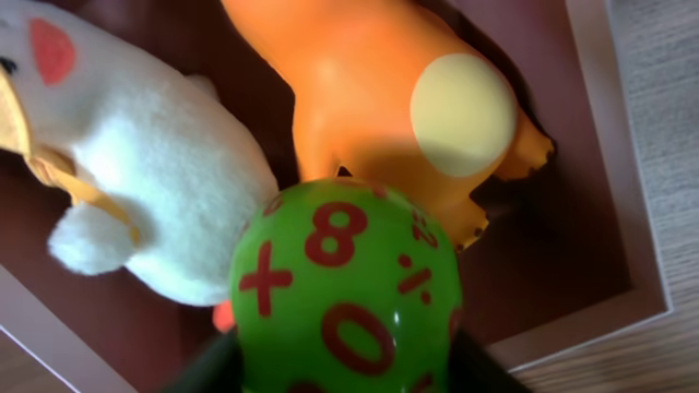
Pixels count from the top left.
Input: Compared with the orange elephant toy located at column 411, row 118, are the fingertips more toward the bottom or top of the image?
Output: bottom
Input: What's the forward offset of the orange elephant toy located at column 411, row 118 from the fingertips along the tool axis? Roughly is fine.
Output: 4 cm
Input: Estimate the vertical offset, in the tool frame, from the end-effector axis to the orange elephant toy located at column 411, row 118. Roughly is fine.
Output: up: 5 cm
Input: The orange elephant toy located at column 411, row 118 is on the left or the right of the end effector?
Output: right
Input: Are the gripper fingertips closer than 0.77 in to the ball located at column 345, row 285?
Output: nope
